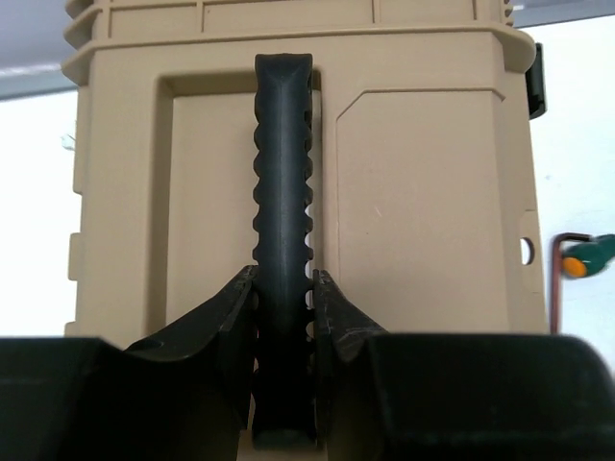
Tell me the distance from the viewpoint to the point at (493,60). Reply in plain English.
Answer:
The depth of the point at (493,60) is 17.9 centimeters.
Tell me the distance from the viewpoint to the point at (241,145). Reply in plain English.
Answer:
The depth of the point at (241,145) is 19.2 centimeters.
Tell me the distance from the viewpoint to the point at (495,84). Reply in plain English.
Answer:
The depth of the point at (495,84) is 17.7 centimeters.
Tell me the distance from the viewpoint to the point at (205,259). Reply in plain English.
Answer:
The depth of the point at (205,259) is 18.5 centimeters.
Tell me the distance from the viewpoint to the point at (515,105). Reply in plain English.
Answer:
The depth of the point at (515,105) is 19.3 centimeters.
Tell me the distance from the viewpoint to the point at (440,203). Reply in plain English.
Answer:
The depth of the point at (440,203) is 17.1 centimeters.
